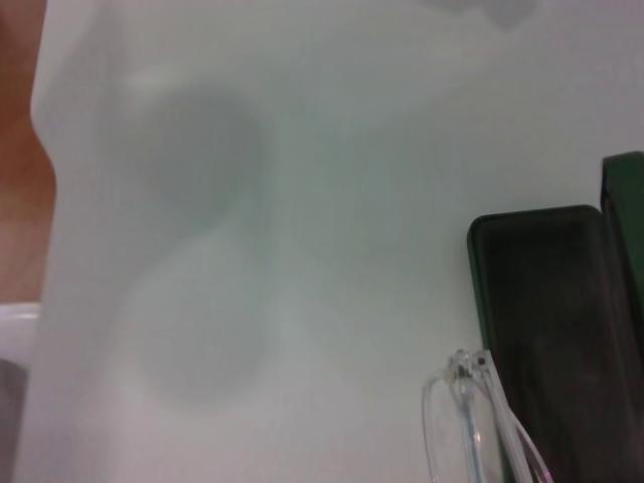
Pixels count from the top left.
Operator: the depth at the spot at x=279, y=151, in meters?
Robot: 0.347 m
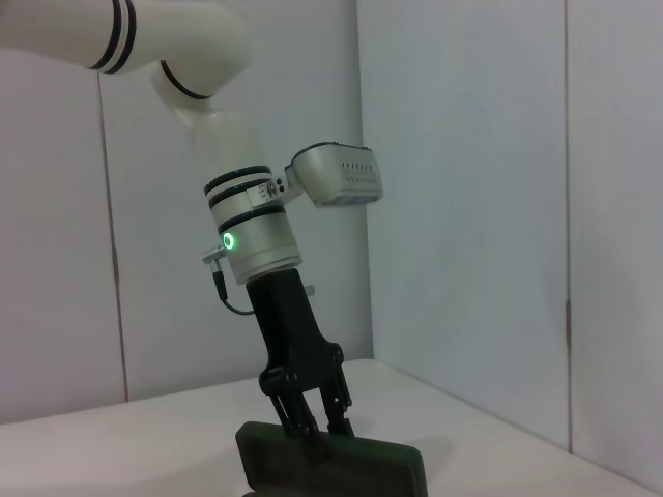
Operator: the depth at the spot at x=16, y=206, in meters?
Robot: 0.773 m
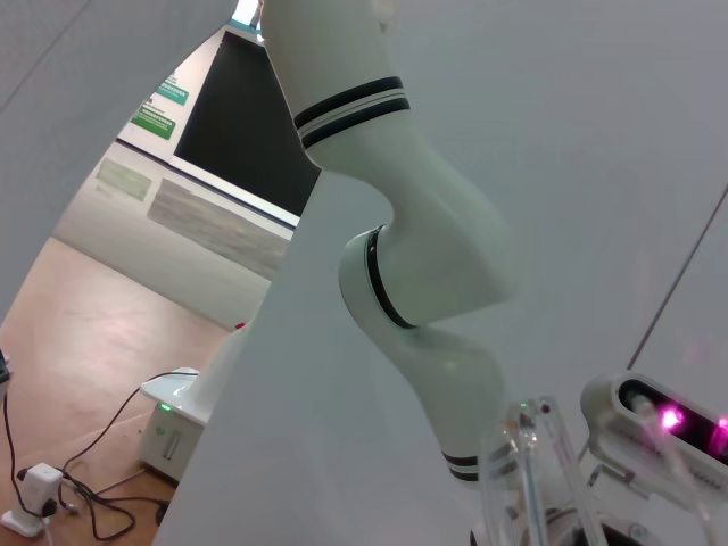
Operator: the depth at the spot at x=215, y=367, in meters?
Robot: 2.085 m
